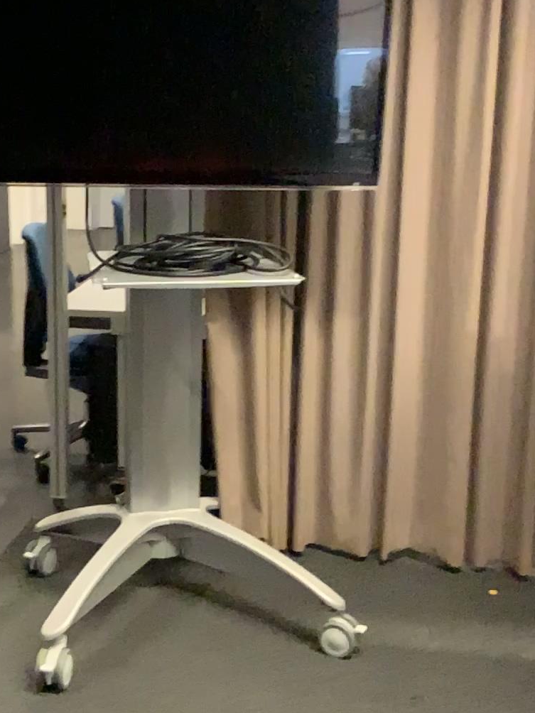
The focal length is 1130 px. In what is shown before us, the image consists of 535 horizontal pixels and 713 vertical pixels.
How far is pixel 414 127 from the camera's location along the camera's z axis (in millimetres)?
3303

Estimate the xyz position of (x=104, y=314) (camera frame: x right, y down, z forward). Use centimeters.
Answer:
(-46, -12, 316)

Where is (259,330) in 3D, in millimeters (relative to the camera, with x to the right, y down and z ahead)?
(-25, -80, 3457)

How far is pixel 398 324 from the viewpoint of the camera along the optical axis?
345cm

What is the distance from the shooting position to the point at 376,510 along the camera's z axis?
3612 mm

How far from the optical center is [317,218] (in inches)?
132

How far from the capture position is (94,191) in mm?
3143

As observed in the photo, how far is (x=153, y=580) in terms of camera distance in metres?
3.45

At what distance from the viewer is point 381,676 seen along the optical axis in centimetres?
295

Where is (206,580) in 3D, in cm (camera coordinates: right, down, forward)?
(-18, 67, 339)

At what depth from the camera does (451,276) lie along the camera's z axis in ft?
11.2

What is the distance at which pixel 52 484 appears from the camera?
3.53m
